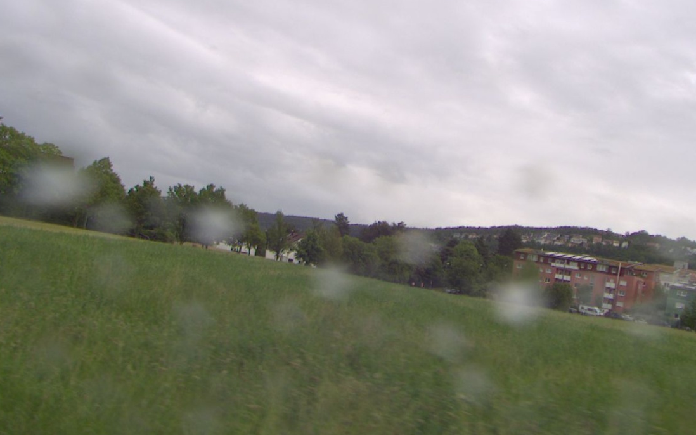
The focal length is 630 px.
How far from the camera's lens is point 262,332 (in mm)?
7734

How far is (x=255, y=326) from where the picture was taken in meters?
8.14

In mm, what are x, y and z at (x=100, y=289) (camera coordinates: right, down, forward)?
(-3677, 1040, 9359)

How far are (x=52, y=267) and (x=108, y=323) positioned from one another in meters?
5.13

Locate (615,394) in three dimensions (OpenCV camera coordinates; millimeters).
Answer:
(2911, 1855, 6671)

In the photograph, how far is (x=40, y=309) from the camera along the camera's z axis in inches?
273

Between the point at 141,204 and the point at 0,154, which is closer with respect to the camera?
the point at 0,154

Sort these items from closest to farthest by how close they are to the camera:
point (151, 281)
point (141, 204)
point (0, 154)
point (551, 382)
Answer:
point (551, 382) < point (151, 281) < point (0, 154) < point (141, 204)

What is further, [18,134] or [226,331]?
[18,134]

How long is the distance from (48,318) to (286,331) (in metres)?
2.62

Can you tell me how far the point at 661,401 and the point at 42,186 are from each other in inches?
2844

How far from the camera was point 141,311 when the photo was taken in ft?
27.9

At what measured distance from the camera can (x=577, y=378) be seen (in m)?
7.48

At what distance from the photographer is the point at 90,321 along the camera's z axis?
6615 mm

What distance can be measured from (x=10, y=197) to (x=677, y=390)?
7493cm

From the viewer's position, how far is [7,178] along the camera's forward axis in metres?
66.7

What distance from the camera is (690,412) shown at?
266 inches

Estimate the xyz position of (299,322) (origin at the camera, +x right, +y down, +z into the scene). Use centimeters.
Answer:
(-73, 154, 949)

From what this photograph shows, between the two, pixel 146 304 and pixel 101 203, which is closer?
pixel 146 304

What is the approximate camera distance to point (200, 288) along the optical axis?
10.7m

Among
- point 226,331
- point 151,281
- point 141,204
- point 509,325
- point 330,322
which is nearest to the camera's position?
point 226,331

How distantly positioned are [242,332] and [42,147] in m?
72.0

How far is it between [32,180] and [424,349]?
7082cm
